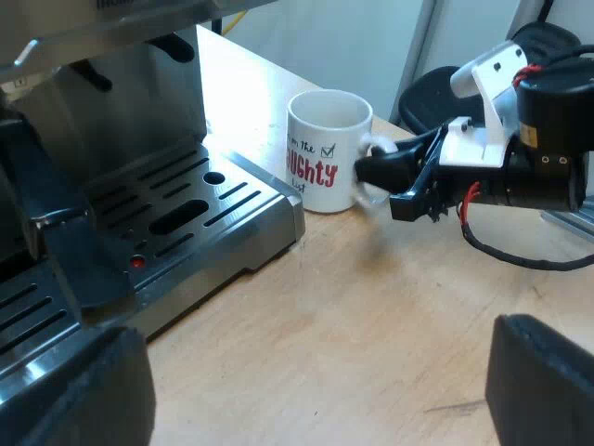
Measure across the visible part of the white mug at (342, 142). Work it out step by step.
Physical span ≈ 11.7 cm
Opposite edges: (342, 91), (342, 210)
Span in pixels = 210 − 91 = 119 px
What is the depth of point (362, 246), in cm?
53.8
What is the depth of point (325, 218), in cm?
56.0
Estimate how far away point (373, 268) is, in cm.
51.8
